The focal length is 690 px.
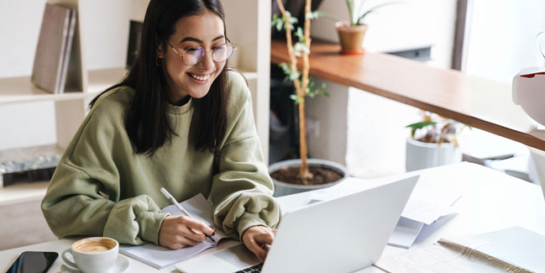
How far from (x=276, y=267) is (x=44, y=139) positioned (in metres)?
2.92

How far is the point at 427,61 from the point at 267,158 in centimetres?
138

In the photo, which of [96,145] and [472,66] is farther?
[472,66]

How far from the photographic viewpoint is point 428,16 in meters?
3.74

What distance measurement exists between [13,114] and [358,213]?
9.47 feet

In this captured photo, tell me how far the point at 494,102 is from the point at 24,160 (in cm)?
180

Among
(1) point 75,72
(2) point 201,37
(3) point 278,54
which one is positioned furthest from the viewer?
(3) point 278,54

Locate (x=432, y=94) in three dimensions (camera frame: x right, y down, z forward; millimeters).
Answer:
(591, -155, 2564)

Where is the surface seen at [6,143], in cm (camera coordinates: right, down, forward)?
(-143, 4, 369)

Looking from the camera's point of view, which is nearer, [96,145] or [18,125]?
[96,145]

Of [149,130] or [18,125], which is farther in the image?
[18,125]

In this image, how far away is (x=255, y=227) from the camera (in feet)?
4.65

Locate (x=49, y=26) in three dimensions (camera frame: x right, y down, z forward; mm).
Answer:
(-835, -413, 2576)

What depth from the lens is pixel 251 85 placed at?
285 cm

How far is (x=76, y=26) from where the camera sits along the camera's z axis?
249 centimetres

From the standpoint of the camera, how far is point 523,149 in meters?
3.62

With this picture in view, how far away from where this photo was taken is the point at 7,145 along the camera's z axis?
3.69m

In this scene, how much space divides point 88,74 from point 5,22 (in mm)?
918

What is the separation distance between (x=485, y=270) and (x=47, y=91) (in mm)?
1784

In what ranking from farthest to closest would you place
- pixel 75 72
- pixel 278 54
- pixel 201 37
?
pixel 278 54, pixel 75 72, pixel 201 37

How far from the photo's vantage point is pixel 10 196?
2558 mm

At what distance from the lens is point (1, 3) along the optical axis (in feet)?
11.3

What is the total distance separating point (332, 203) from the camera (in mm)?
1154
